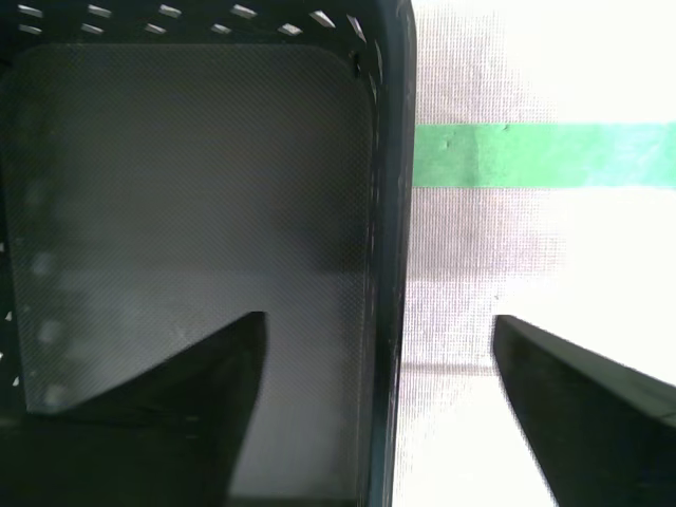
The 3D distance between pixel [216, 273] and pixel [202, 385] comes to 3 inches.
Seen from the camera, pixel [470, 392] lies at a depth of 5 inches.
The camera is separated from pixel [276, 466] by 6 inches.
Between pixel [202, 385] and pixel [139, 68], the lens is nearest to pixel [202, 385].
